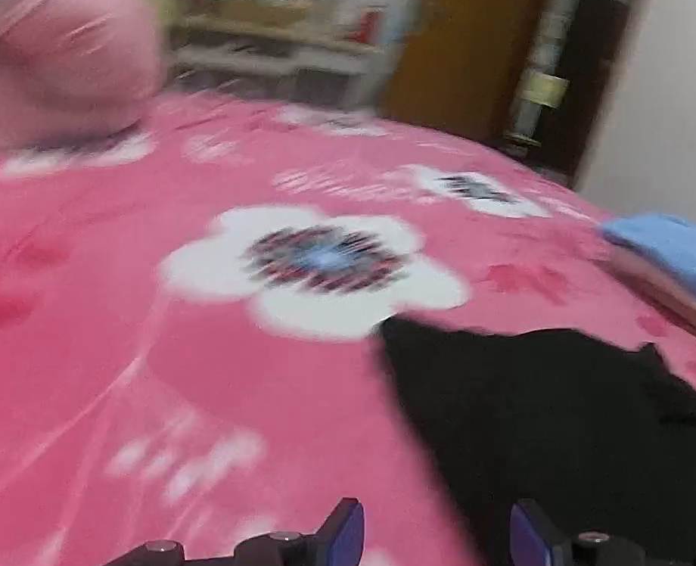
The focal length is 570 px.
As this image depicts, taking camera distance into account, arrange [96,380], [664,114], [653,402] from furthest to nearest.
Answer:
[664,114]
[653,402]
[96,380]

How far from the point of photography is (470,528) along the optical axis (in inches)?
8.40

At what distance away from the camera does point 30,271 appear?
1.174 feet

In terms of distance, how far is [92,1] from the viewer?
562 mm

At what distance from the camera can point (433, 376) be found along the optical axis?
30.5 centimetres

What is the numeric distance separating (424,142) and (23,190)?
842mm

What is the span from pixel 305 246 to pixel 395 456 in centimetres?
25.9

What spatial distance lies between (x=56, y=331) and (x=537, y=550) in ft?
0.95

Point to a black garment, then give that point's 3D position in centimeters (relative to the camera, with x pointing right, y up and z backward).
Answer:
[585, 437], at (12.3, -7.9, -26.5)

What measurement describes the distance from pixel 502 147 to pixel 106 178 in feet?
8.46

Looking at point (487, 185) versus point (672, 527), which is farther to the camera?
point (487, 185)

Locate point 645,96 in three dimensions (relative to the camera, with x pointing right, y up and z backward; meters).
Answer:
(1.043, 0.728, -1.779)

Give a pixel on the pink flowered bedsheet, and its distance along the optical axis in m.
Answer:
(56, 354), 0.276 m

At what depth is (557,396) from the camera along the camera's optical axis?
29.6 centimetres

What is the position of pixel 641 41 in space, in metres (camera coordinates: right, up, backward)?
(1.049, 0.970, -1.793)

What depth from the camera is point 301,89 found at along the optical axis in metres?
2.19

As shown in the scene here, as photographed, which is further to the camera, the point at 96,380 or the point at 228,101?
the point at 228,101

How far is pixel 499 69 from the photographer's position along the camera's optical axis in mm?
2577

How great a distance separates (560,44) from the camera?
129.84 inches
